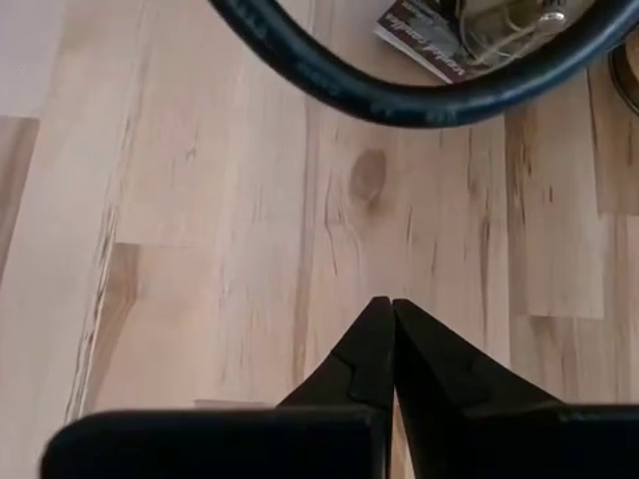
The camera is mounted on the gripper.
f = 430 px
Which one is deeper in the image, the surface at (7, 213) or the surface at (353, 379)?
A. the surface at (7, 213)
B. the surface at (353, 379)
A. the surface at (7, 213)
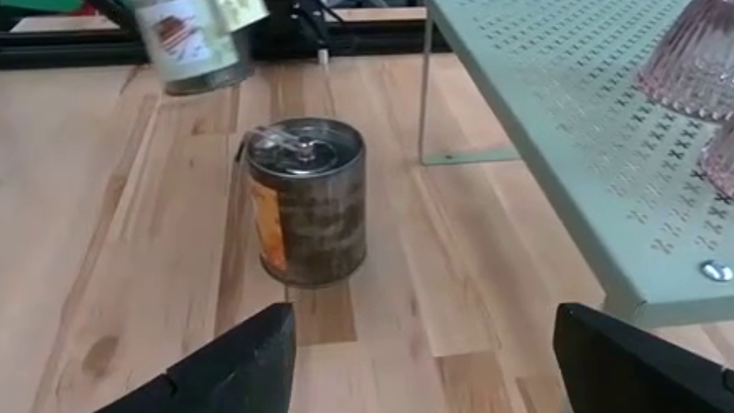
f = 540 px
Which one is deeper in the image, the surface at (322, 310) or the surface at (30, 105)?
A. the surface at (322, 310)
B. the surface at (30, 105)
B. the surface at (30, 105)
